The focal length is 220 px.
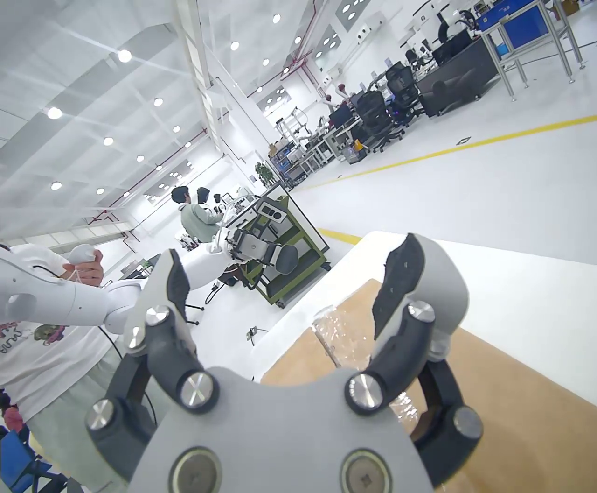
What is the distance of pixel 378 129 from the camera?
3850 millimetres

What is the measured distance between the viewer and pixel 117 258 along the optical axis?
542.0 centimetres

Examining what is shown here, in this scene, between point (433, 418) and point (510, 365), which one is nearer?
point (433, 418)

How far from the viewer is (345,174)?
4.100 m

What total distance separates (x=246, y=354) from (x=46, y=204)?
5.767 m

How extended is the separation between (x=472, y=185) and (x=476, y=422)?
6.618 ft

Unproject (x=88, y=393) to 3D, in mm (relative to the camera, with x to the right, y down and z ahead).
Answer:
(-508, 399, 509)

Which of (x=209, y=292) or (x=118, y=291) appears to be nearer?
(x=118, y=291)

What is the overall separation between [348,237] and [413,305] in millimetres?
2196

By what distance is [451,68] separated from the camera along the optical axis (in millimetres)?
2687

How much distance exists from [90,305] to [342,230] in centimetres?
222.2

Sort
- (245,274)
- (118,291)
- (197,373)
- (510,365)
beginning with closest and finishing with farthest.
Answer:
(197,373)
(510,365)
(118,291)
(245,274)

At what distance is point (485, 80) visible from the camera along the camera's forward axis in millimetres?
2543

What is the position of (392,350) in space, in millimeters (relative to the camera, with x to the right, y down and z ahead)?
(30, 34, 64)

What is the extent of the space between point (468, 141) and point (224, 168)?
217.14 inches

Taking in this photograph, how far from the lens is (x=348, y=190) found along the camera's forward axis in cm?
335.1

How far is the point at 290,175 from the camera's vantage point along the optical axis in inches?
234.99

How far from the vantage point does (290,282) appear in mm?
1909

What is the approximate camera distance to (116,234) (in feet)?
18.213

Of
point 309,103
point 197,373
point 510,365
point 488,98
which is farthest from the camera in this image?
point 309,103

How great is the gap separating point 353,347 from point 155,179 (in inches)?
274.28

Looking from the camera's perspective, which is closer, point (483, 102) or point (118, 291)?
point (118, 291)

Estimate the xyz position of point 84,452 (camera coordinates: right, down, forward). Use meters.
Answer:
(-0.496, 0.526, 0.456)
